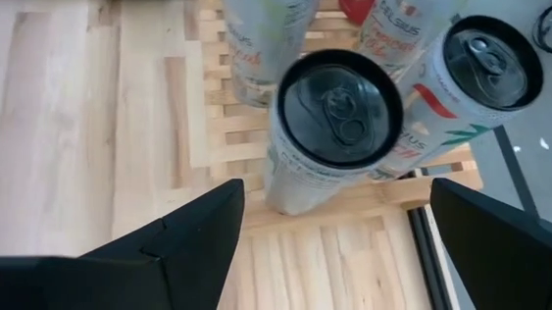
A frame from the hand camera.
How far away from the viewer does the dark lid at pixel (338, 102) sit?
0.129 m
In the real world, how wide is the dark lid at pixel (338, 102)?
0.051 m
